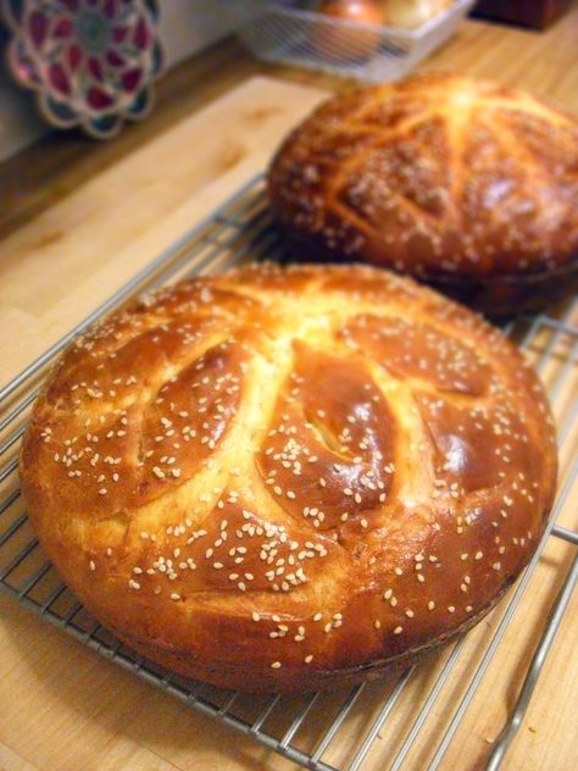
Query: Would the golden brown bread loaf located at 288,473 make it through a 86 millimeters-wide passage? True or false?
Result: False.
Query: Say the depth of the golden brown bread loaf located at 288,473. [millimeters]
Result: Roughly 459 millimeters.
